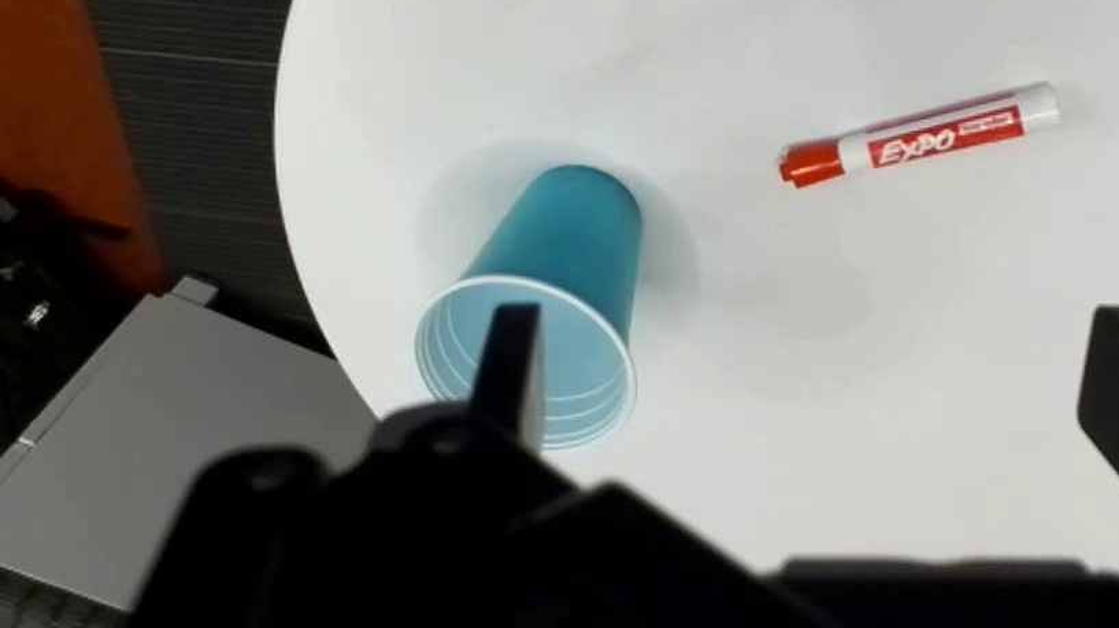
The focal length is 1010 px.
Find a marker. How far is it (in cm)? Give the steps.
Pixel: (1006, 115)
Edge pixels: (781, 171), (1056, 102)
Span in pixels = sqrt((1056 - 781)^2 + (171 - 102)^2) = 284 px
Physical span: about 11.9 cm
Depth = focal length * physical span / span in pixels = 1010 * 11.9 / 284 = 42.3 cm
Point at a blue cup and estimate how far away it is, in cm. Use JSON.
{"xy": [555, 259], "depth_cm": 41.2}
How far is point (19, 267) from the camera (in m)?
1.359
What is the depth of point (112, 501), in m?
1.149
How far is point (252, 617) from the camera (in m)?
0.087
